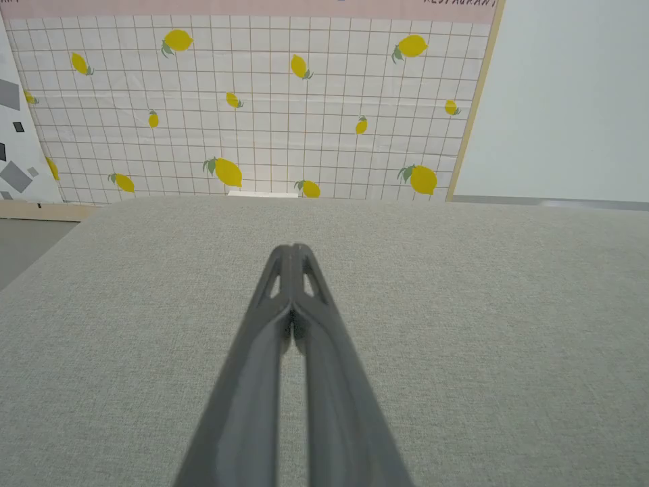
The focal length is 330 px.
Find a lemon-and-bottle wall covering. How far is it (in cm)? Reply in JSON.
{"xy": [299, 97], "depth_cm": 88.7}
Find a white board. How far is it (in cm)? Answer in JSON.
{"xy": [593, 127], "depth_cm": 104.1}
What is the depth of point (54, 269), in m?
0.362
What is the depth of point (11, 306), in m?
0.313
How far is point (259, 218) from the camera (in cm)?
43.4
